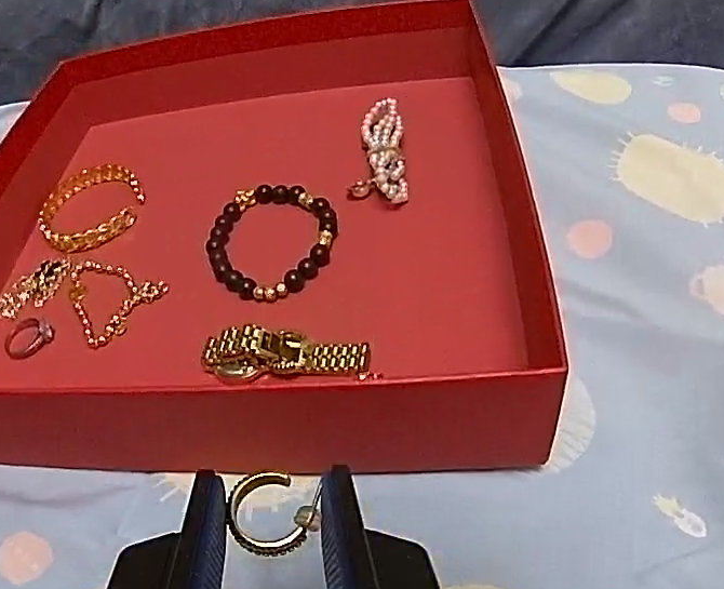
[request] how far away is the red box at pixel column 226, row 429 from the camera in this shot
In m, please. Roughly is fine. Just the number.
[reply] 0.19
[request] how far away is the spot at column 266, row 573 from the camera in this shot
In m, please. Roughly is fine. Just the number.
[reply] 0.19
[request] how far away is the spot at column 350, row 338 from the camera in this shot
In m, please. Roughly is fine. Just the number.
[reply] 0.24
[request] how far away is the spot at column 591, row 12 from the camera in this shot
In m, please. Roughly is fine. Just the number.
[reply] 0.71
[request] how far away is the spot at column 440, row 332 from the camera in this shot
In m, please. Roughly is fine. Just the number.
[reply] 0.24
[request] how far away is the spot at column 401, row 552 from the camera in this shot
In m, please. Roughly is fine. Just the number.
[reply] 0.09
